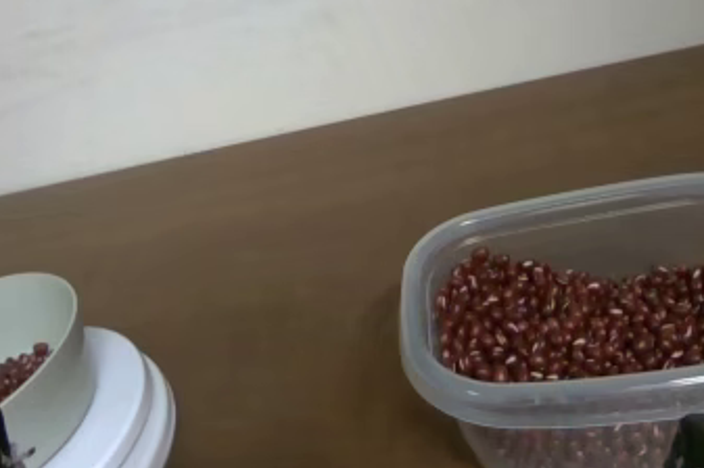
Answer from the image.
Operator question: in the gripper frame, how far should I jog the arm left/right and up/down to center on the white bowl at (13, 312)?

175 millimeters to the left, 132 millimeters down

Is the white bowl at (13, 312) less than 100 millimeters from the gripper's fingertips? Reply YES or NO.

NO

